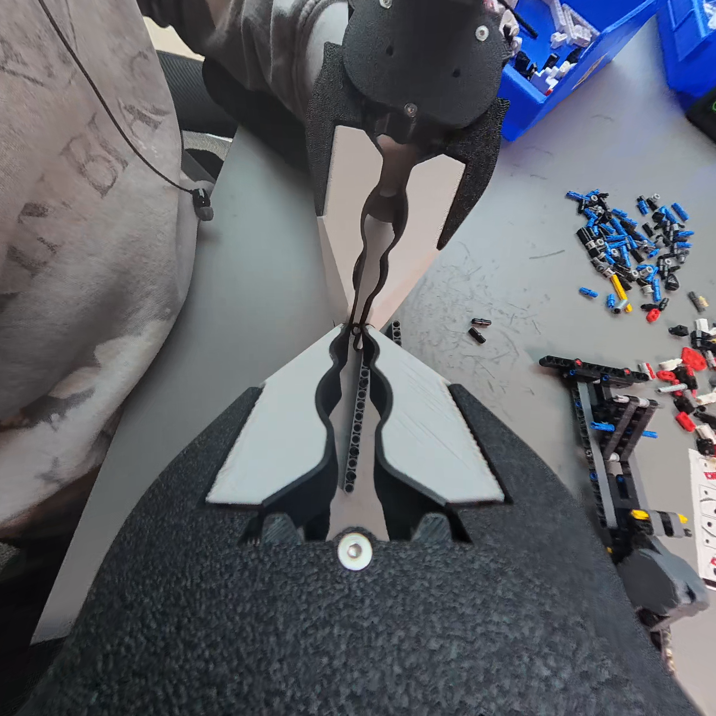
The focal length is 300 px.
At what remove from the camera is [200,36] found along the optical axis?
0.26m

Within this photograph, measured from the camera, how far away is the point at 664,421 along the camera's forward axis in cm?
27.0

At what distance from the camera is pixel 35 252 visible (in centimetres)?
15.1

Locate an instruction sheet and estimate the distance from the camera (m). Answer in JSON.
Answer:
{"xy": [707, 503], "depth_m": 0.256}

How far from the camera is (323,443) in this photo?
76 mm

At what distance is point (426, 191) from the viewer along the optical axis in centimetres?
14.5

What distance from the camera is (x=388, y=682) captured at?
0.127 feet

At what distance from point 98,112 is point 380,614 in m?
0.26

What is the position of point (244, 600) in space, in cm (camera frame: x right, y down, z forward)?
(-1.7, 3.7, 4.6)

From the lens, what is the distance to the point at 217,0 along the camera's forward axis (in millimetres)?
229

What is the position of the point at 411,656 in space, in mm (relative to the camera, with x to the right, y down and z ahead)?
(7, 41, 41)

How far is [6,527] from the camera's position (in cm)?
18.8

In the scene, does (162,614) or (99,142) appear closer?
(162,614)

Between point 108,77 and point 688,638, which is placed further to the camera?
point 688,638

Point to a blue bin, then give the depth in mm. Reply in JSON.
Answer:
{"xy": [542, 77], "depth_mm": 340}

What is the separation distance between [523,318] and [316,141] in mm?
225

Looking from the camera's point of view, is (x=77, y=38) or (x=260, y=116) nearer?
(x=77, y=38)

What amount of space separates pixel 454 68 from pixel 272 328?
17.9cm

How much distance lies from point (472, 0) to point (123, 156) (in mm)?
199
